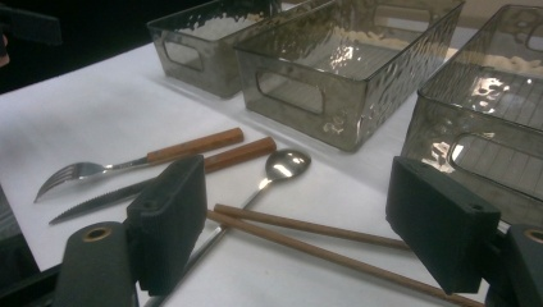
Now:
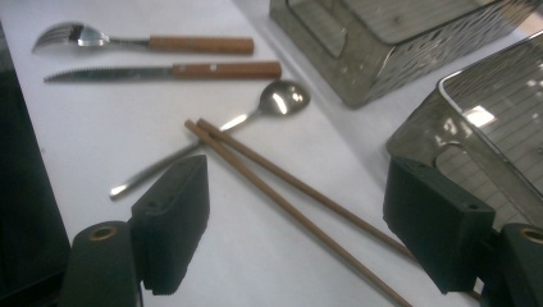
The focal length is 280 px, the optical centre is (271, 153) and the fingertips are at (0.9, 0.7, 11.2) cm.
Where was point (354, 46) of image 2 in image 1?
[332, 98]
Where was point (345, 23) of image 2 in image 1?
[316, 83]
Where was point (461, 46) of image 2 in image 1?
[414, 77]
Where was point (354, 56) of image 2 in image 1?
[335, 107]
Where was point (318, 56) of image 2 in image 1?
[301, 123]
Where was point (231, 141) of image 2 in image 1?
[253, 214]
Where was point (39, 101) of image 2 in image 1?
[44, 245]
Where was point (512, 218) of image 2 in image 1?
out of view
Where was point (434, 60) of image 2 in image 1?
[399, 93]
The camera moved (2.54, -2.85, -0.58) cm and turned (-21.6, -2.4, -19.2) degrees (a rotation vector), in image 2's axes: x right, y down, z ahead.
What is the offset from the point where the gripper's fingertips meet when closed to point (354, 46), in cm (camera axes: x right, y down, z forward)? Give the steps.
Match in image 1: (332, 98)
Lens distortion: small
With the camera's turn undone = (332, 98) rotated by (21.6, 2.4, 19.2) degrees = (391, 5)
Parallax in y = 5 - 46 = -41 px
Pixels from centre = 5 - 153 = -148 px
Depth = (focal length * move down - pixels from centre * move ahead) / parallax = (280 * (-2.85) - (-148) * (-0.58)) / (-41) = (-798 - 85.84) / (-41) = -883.84 / (-41) = 21.6 cm
Right of the camera = (x - centre x) * depth / focal length = (354 - 271) * 21.6 / 280 = 6.4 cm
Down from the camera = (y - centre y) * depth / focal length = (46 - 153) * 21.6 / 280 = -8.3 cm
Offset = (right, down, depth) - fingertips = (6.4, -8.3, 21.6) - (0.9, 0.7, 11.2) = (5.5, -9.0, 10.4) cm
Would closing now pinch that exact spot? no
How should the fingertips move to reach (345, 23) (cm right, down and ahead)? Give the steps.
Match in image 1: (316, 83)
Lens distortion: small
With the camera's turn undone = (316, 83) rotated by (21.6, 2.4, 19.2) degrees = (382, -20)
Parallax in y = -20 - 23 = -43 px
Pixels from centre = -20 - 153 = -173 px
Depth = (focal length * move down - pixels from centre * move ahead) / parallax = (280 * (-2.85) - (-173) * (-0.58)) / (-43) = (-798 - 100.34) / (-43) = -898.34 / (-43) = 20.9 cm
Right of the camera = (x - centre x) * depth / focal length = (345 - 271) * 20.9 / 280 = 5.5 cm
Down from the camera = (y - centre y) * depth / focal length = (23 - 153) * 20.9 / 280 = -9.7 cm
Offset = (right, down, depth) - fingertips = (5.5, -9.7, 20.9) - (0.9, 0.7, 11.2) = (4.6, -10.4, 9.7) cm
Would closing now pinch that exact spot? no
